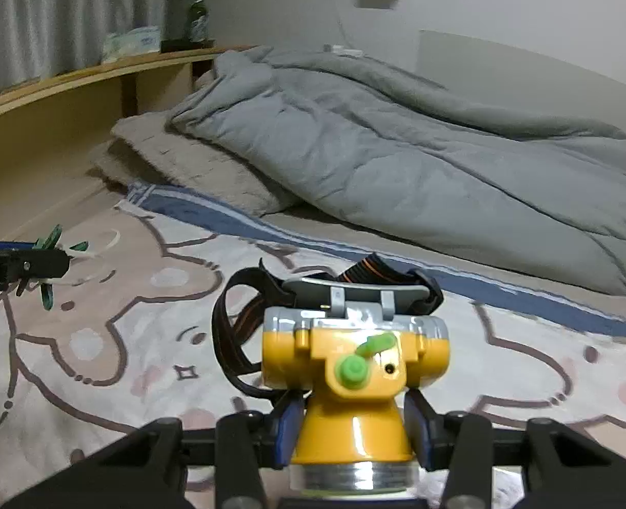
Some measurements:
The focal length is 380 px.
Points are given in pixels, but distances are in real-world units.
The direct distance between the spot at x=452, y=331 and the spot at x=463, y=178 works out to 33.8cm.
The direct distance between the spot at x=366, y=146 and the spot at x=392, y=229 works out to 18.2cm.
The direct distance between the spot at x=439, y=126 and the spot at x=164, y=150 works out to 58.1cm.
When the spot at x=392, y=229 and the spot at x=439, y=126 are compared by camera distance, the farther is the spot at x=439, y=126.
The photo places the spot at x=452, y=331 at a depth of 43.6cm.
The spot at x=463, y=178 is at a depth of 65.4cm.
The spot at x=366, y=146 sits 72.7cm from the camera.
